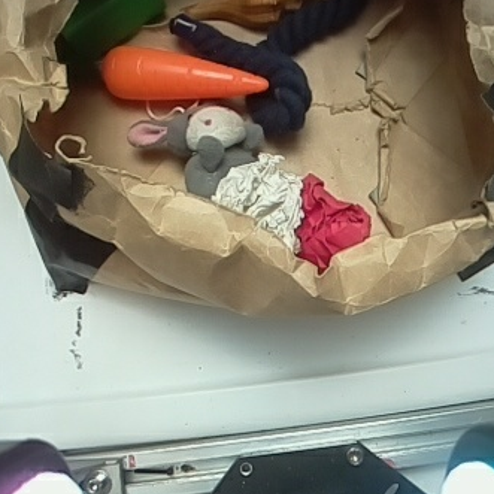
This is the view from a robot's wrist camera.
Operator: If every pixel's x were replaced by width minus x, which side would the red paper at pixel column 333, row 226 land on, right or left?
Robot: left
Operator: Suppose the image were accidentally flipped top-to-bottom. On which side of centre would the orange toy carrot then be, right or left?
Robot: left
